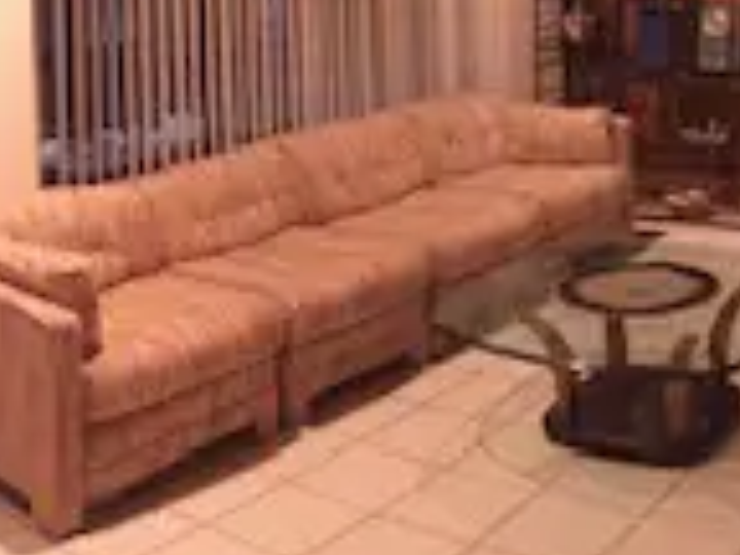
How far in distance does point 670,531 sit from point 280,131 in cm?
279

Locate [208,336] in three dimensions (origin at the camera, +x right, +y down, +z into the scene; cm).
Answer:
(-38, 14, 409)

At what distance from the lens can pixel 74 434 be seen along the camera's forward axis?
12.2ft

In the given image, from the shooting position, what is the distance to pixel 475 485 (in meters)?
3.86

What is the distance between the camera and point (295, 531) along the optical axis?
3646 millimetres

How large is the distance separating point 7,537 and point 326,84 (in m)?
2.77

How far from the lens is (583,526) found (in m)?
3.53

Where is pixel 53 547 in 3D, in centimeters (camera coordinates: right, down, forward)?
(-66, 57, 365)

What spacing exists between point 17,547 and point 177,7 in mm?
2254

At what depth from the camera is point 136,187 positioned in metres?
4.81

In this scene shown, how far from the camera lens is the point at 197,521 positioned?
149 inches

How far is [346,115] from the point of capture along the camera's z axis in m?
6.25

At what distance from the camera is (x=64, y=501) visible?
370cm

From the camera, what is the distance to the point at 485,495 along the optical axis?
3.78 m

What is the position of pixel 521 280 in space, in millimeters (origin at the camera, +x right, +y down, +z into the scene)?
(415, 5, 4571)

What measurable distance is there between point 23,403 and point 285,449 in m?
0.74
